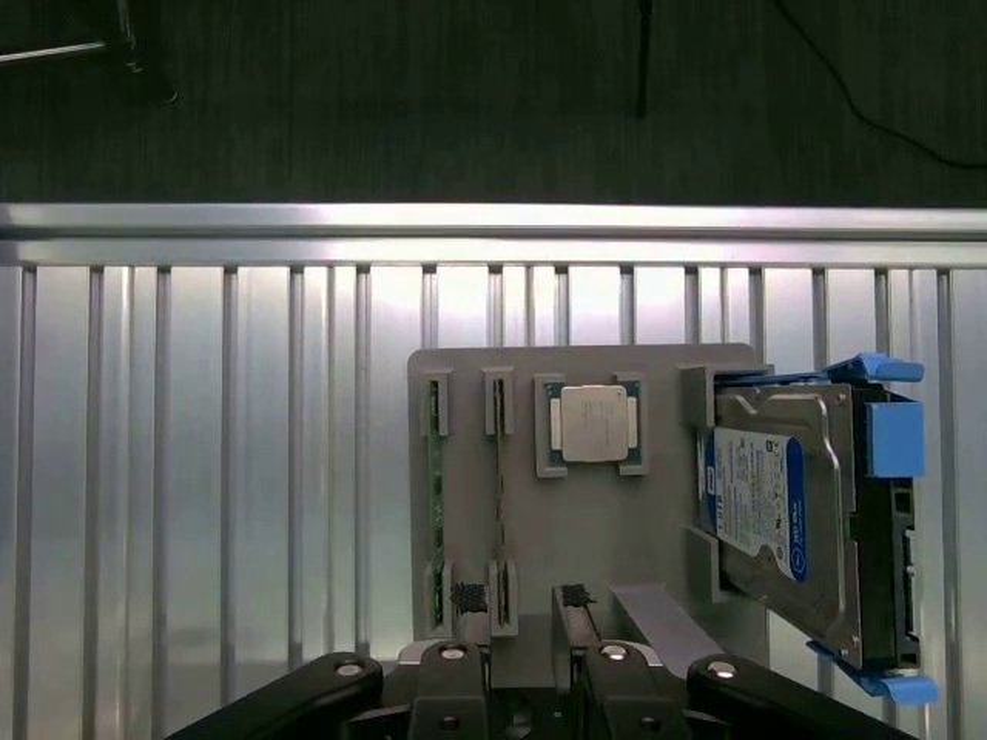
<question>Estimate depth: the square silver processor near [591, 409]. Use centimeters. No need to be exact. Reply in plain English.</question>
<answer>The distance between the lens and the square silver processor near [591, 409] is 34 centimeters.</answer>
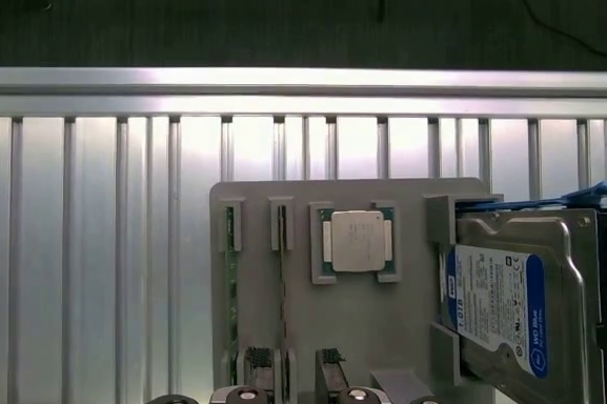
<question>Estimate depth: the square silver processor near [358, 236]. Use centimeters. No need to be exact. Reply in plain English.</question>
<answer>The distance between the lens and the square silver processor near [358, 236] is 29 centimeters.</answer>
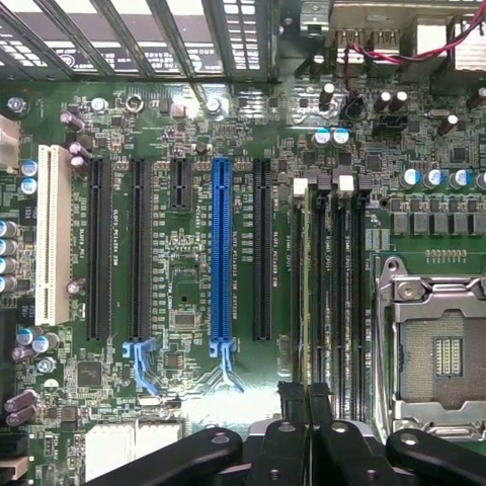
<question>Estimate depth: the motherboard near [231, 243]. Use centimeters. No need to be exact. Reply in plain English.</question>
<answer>The distance between the lens and the motherboard near [231, 243] is 21 centimeters.</answer>
